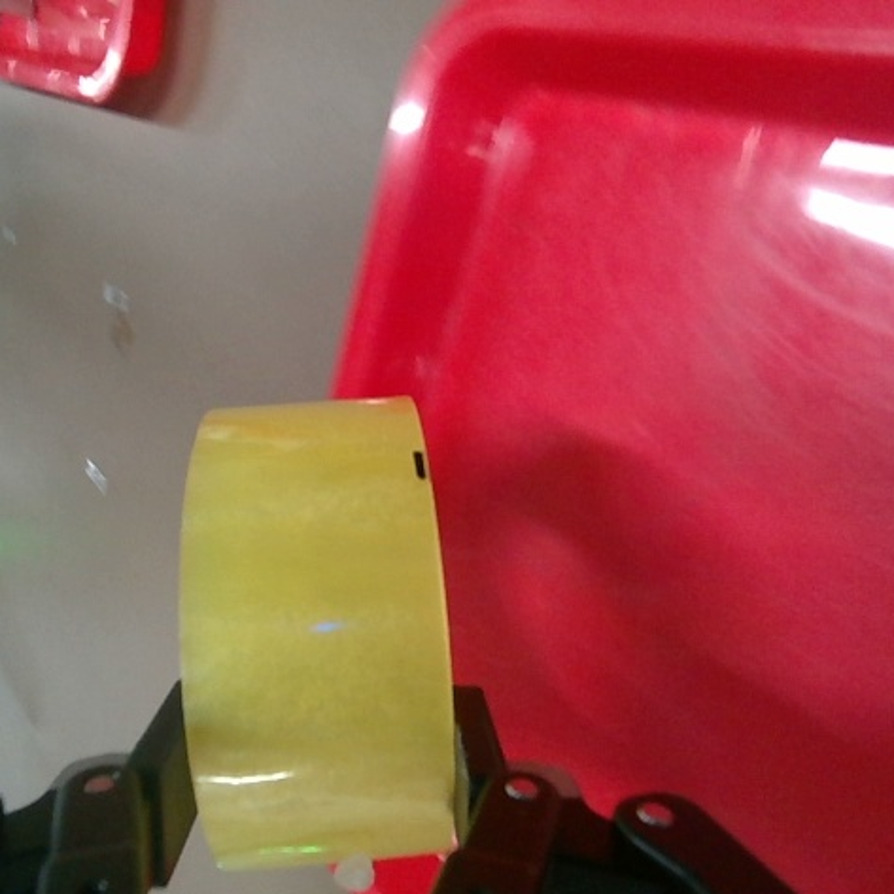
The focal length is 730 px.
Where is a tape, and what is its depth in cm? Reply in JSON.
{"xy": [312, 605], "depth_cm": 12.8}
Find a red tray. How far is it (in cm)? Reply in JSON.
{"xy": [681, 475], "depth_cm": 21.2}
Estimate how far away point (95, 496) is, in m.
0.528
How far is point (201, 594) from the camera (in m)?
0.129
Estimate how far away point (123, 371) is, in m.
0.476
